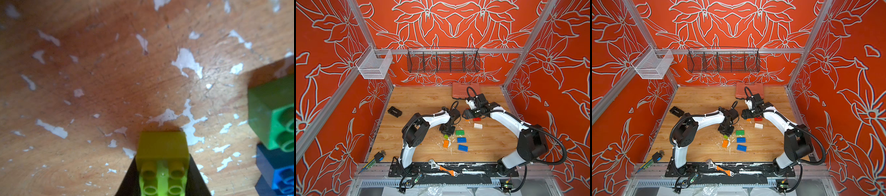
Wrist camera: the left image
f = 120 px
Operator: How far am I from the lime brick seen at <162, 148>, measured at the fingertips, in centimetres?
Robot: 2.7
